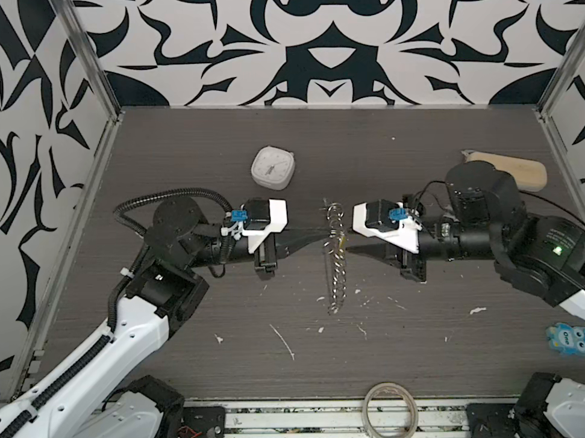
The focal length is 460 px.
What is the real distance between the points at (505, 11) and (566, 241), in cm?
74.4
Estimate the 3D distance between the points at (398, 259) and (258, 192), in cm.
56.8
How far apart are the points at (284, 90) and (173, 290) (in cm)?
75.1
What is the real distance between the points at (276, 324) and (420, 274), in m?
0.403
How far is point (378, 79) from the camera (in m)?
1.209
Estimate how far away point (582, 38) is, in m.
1.086
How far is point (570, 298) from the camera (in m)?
0.462
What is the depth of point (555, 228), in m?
0.484
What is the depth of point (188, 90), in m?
1.229
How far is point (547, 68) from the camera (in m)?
1.184
